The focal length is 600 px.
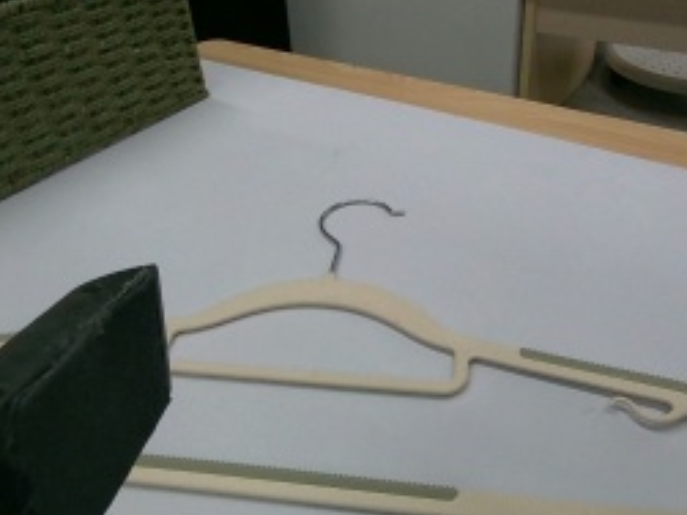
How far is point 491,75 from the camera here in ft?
4.97

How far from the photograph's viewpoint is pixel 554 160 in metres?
0.39

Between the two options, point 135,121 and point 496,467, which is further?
point 135,121

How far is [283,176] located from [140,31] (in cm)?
16.1

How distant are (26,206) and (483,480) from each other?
343 mm

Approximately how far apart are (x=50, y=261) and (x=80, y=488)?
33.6 cm

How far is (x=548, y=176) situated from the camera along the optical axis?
0.38 m

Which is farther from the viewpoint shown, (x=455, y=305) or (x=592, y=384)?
(x=455, y=305)

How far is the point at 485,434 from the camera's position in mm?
260

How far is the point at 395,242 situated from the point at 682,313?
16.7 centimetres

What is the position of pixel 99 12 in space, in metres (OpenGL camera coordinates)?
(-0.172, 0.174, -0.428)

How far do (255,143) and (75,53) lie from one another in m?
0.14

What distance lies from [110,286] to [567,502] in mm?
199

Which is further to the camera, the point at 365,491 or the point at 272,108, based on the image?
the point at 272,108

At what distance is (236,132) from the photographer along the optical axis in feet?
1.54

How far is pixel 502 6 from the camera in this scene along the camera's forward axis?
1.39 metres

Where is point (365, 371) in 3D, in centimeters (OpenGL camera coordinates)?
(1.1, -5.6, -29.5)

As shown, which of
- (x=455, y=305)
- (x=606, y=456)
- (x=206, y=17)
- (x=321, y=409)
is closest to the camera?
(x=606, y=456)

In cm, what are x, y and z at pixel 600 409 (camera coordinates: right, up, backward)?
(10.8, -6.4, -24.3)

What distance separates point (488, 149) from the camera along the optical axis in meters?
0.43

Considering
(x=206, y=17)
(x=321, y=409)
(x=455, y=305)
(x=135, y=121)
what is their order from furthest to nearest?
(x=206, y=17) > (x=135, y=121) > (x=455, y=305) > (x=321, y=409)

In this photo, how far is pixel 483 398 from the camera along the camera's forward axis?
0.27 m

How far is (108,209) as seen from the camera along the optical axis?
0.41m
